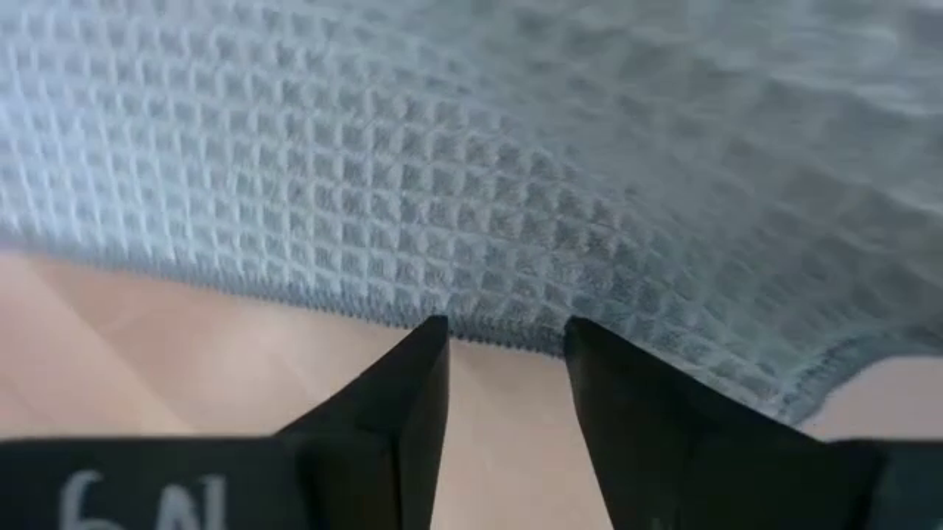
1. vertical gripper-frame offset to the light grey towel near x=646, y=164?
up: 4.2 cm
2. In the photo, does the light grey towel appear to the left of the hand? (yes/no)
no
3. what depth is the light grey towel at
about 9.4 cm
